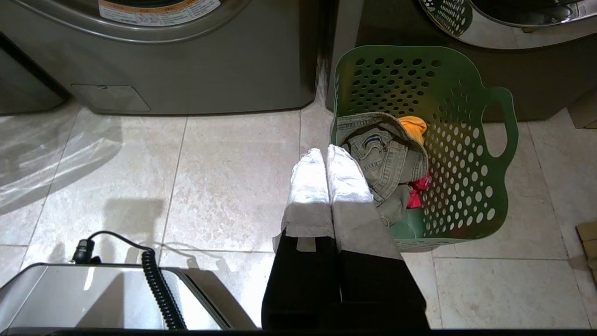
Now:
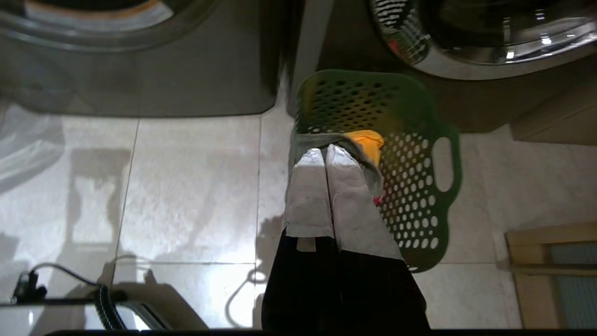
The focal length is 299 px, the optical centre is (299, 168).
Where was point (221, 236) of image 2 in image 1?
[262, 225]
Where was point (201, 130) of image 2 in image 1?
[244, 126]
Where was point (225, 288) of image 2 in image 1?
[265, 277]
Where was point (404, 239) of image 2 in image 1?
[455, 220]
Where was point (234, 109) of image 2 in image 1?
[275, 104]
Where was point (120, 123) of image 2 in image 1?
[170, 122]
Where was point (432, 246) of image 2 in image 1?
[488, 218]
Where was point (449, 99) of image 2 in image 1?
[496, 76]
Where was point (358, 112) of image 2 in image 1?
[398, 96]
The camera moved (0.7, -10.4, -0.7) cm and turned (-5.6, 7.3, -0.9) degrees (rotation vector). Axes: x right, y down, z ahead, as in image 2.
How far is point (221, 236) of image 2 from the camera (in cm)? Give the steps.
In image 1: (262, 225)
Lens distortion: small
Without the rotation = (262, 225) rotated by (5.6, -7.3, 0.9) degrees = (223, 195)
Shift in y = 195 − 236 = -41 px
Pixels from centre = 195 − 168 = 27 px
Depth = (focal length × move down − pixels from centre × move ahead) / shift = (299 × (-10.4) − 27 × (-0.7)) / (-41) = (-3109.6 − (-18.9)) / (-41) = -3090.7 / (-41) = 75.4 cm
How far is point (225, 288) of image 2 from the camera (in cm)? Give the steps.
In image 1: (265, 277)
Lens distortion: small
Without the rotation = (265, 277) rotated by (5.6, -7.3, 0.9) degrees = (226, 246)
Shift in y = 246 − 288 = -42 px
Pixels from centre = 246 − 168 = 78 px
Depth = (focal length × move down − pixels from centre × move ahead) / shift = (299 × (-10.4) − 78 × (-0.7)) / (-42) = (-3109.6 − (-54.6)) / (-42) = -3055 / (-42) = 72.7 cm
